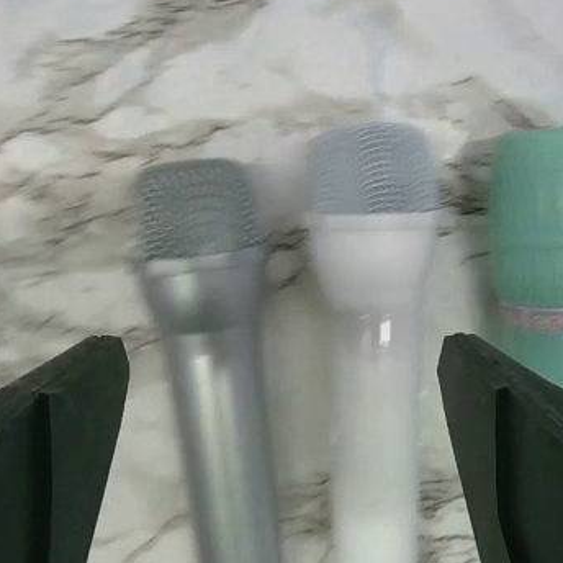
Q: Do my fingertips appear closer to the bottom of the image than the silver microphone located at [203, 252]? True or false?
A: true
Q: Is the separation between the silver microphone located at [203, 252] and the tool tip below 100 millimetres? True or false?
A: true
